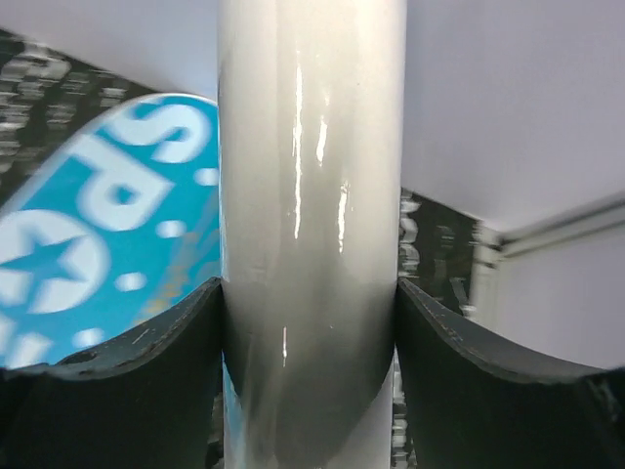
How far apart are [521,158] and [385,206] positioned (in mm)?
366

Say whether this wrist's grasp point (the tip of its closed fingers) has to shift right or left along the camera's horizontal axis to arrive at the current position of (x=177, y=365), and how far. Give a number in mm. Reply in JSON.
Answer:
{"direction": "left", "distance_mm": 31}

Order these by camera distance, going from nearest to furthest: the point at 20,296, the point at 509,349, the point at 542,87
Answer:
the point at 509,349 → the point at 542,87 → the point at 20,296

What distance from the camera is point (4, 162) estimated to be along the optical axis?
1.259ft

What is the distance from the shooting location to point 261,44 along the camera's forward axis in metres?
0.104

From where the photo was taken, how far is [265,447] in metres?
0.123

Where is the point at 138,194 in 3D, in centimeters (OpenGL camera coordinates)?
(-18.8, 4.6, -40.2)

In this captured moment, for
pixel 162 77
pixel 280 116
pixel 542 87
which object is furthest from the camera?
pixel 162 77

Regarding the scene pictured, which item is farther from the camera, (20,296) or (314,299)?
(20,296)

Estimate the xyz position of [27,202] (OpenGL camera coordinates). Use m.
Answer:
(-0.281, 0.035, -0.368)

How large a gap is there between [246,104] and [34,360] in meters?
0.360

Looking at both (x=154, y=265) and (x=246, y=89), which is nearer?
(x=246, y=89)

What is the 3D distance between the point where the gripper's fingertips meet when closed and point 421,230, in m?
0.397

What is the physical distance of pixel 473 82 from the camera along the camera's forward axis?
0.333 m

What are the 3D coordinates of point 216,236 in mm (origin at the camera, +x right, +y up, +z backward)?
(-108, 2, -413)

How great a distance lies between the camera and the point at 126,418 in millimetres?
66

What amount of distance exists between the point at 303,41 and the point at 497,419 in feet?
0.318

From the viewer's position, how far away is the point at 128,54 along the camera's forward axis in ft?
1.354

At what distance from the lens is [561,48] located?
28.3 cm

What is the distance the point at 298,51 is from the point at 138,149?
365mm

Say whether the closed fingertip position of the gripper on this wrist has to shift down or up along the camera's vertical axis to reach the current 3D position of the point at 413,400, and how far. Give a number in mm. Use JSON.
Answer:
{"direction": "down", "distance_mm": 30}

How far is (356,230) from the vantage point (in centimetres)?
11.2

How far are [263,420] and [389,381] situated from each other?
44mm

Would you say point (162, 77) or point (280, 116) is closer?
point (280, 116)

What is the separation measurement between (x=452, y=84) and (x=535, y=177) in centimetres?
17.4

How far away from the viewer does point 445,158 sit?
44.6 centimetres

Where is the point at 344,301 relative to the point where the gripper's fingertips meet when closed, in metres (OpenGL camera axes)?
(0.010, 0.001, 0.035)
